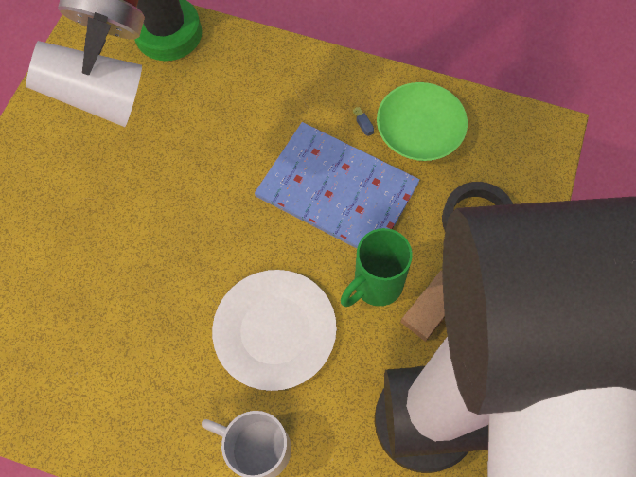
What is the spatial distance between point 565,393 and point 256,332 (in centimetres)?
64.7

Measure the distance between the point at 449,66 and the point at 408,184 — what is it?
3.249 ft

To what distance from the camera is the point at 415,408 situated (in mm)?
652

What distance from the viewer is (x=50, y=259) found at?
95.4 cm

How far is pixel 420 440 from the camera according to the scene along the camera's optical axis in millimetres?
716

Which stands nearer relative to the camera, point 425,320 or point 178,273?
point 425,320

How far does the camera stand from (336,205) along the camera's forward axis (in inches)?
37.86

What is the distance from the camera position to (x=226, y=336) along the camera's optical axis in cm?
89.4

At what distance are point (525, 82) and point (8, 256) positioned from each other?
4.586ft

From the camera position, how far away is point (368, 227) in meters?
0.948

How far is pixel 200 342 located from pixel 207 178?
9.60 inches

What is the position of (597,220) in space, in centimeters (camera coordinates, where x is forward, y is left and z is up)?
(29.1, -12.4, 0.8)

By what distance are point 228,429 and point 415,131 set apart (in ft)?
1.681

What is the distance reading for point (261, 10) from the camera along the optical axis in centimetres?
193.4

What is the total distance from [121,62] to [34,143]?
0.415 meters

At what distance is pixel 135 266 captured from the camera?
37.29 inches

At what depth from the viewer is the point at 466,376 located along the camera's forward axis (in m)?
0.321

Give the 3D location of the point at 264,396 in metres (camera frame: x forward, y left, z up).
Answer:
(0.875, 0.069, -0.204)

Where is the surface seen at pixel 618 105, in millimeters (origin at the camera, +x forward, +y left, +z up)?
(1789, -818, 363)
